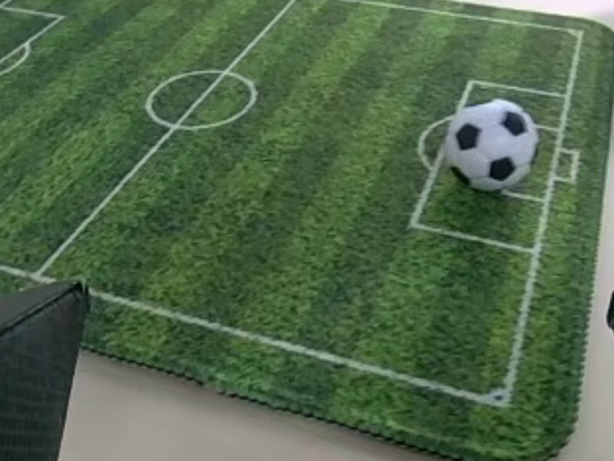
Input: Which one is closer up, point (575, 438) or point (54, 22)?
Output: point (575, 438)
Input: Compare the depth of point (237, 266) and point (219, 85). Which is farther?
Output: point (219, 85)
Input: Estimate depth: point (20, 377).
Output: approximately 7.7 cm
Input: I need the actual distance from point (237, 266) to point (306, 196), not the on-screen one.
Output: approximately 3.1 cm
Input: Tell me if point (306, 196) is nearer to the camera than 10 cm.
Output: no
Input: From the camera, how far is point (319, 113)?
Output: approximately 23.1 cm
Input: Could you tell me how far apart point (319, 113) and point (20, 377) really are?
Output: approximately 16.5 cm
